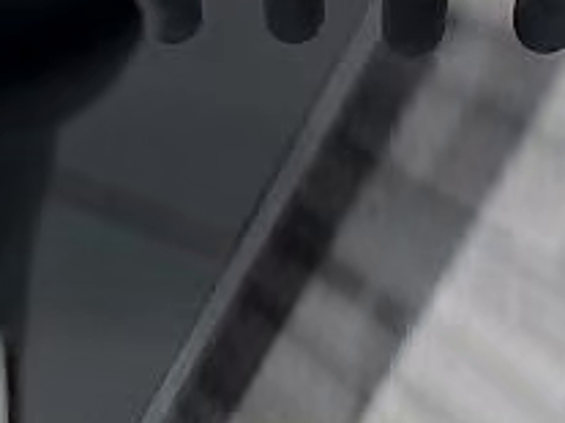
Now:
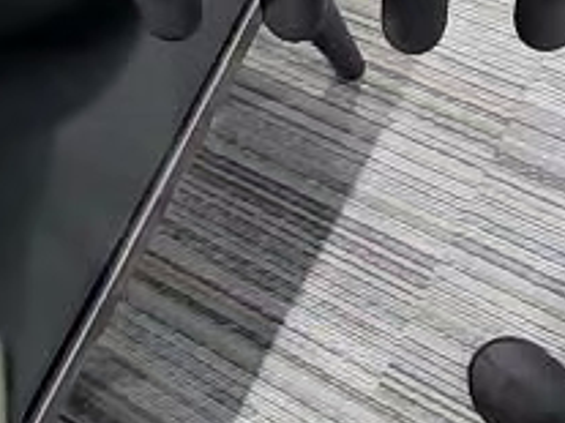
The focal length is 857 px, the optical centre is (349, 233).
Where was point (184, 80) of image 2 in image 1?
out of view
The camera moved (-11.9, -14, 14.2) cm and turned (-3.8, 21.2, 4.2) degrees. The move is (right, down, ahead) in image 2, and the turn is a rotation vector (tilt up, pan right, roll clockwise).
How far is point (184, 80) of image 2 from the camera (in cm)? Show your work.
In image 1: out of view, so can't triangulate
Estimated depth ≈ 42.6 cm
